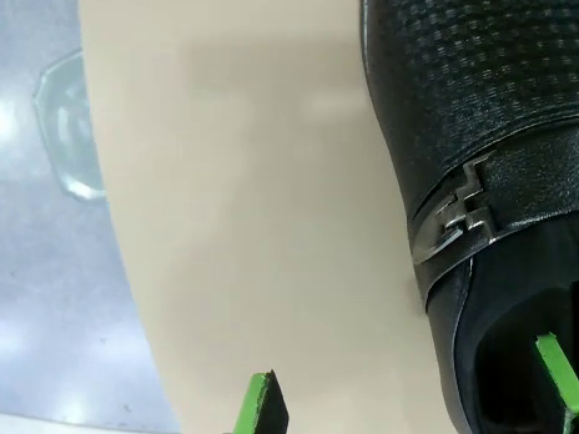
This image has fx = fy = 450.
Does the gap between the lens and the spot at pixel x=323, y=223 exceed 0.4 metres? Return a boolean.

False

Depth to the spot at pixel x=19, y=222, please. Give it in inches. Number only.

50.3

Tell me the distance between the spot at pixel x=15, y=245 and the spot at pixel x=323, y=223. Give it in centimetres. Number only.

144.9

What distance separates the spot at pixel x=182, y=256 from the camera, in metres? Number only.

0.210

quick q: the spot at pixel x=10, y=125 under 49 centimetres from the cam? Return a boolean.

False

